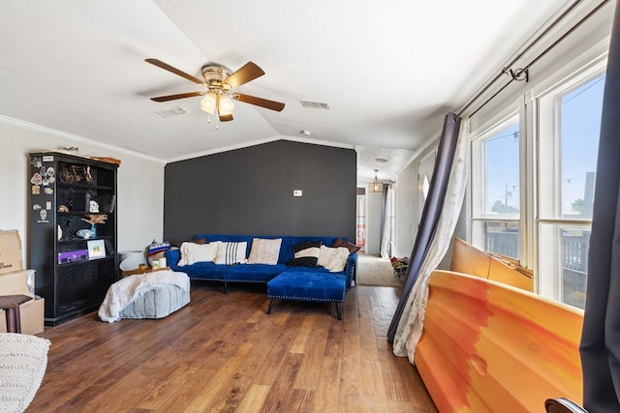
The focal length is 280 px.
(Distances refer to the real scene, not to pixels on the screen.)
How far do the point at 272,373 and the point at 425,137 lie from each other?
3402mm

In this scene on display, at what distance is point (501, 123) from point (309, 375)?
2462mm

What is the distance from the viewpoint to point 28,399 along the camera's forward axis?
55.3 inches

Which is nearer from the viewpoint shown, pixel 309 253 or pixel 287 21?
pixel 287 21

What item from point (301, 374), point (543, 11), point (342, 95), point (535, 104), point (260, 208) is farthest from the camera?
point (260, 208)

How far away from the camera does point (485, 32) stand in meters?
1.67

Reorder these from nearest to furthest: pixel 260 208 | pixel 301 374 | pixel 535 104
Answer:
pixel 535 104 < pixel 301 374 < pixel 260 208

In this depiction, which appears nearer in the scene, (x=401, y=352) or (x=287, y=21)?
(x=287, y=21)

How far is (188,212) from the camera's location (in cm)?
542

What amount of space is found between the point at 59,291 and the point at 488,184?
15.5 feet

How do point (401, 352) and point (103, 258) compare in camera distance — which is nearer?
point (401, 352)

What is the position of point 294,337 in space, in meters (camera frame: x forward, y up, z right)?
(2.85, -1.32, -0.16)

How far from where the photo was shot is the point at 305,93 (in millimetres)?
2951

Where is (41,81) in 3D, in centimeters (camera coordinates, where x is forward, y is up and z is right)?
(248, 110, -236)

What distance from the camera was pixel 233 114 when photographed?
3.92m

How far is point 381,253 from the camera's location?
8.43 m

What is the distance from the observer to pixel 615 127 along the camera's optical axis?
2.50 feet

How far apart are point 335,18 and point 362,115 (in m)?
1.68

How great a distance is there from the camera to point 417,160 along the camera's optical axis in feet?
16.2

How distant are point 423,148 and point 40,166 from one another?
16.0 feet

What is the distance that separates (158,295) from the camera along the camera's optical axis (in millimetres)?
3266

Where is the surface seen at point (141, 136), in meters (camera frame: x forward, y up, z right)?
(4.11, 1.01, -2.45)

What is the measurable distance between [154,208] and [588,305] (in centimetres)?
574
